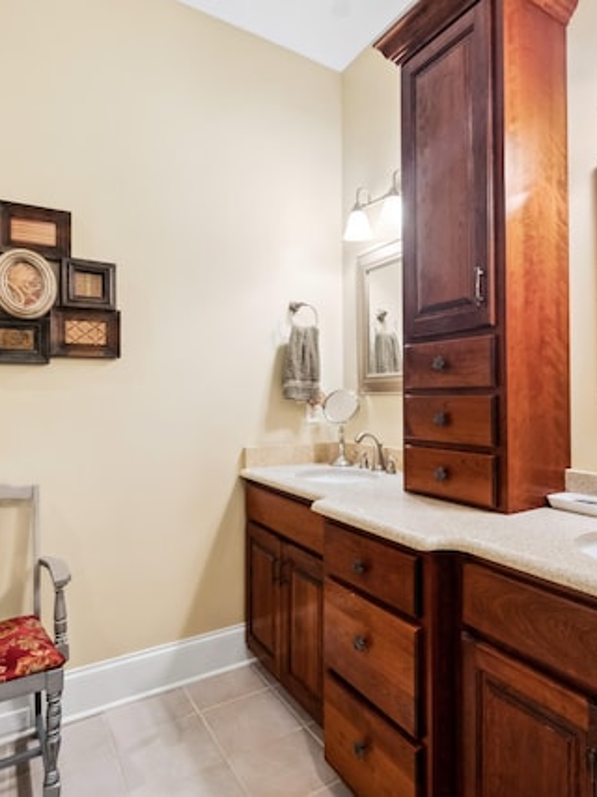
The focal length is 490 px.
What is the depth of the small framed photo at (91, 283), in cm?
195.0
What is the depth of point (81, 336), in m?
1.945
